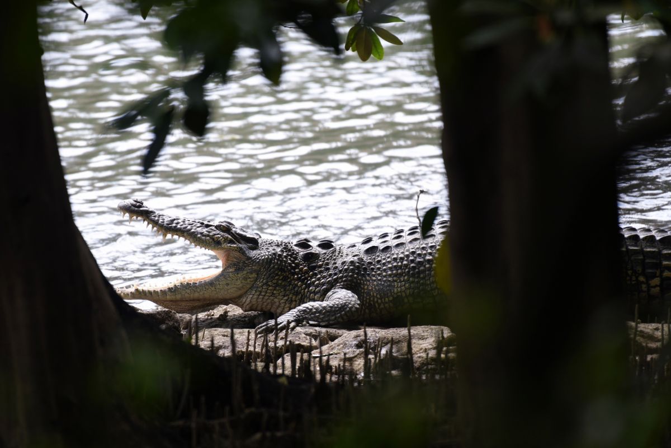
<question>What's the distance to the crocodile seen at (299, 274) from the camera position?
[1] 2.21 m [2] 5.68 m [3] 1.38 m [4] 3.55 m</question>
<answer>[4] 3.55 m</answer>
